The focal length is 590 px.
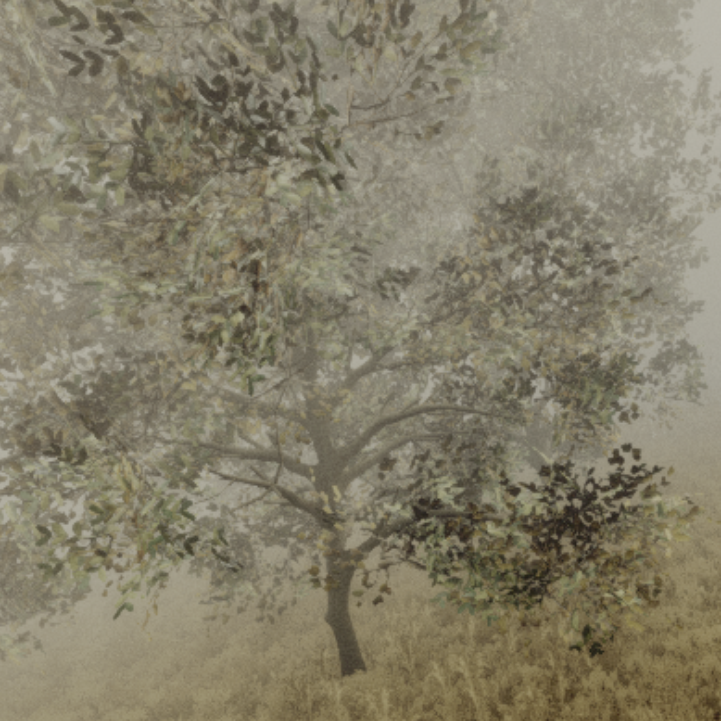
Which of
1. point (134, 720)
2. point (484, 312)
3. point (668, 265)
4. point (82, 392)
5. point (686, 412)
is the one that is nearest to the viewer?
point (82, 392)

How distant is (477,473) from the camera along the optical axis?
8424 millimetres

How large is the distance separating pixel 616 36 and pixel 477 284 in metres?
8.37

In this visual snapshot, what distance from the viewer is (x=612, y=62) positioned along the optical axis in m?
12.8

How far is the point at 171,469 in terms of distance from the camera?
745cm

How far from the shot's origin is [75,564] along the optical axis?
5.87m

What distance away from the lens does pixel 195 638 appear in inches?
496

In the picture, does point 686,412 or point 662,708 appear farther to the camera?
point 686,412

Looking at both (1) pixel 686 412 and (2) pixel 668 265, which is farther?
(1) pixel 686 412

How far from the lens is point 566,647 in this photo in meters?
6.83

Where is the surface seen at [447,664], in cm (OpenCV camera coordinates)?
(114, 396, 722)

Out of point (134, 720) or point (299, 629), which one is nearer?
point (134, 720)

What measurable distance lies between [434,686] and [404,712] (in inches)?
19.0

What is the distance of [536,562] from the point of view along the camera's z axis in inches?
267

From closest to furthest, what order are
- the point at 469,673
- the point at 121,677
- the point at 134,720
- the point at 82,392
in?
1. the point at 469,673
2. the point at 82,392
3. the point at 134,720
4. the point at 121,677

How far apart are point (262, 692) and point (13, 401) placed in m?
5.35

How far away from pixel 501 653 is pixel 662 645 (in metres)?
2.26

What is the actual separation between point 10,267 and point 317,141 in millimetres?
3225

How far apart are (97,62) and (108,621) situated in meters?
16.5

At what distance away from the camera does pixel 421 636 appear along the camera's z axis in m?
9.52

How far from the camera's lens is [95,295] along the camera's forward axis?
968 cm

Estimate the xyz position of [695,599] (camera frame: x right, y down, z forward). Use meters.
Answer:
(4.91, 3.50, 7.73)

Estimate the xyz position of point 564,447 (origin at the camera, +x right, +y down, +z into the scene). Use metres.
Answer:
(6.17, 2.65, 16.93)
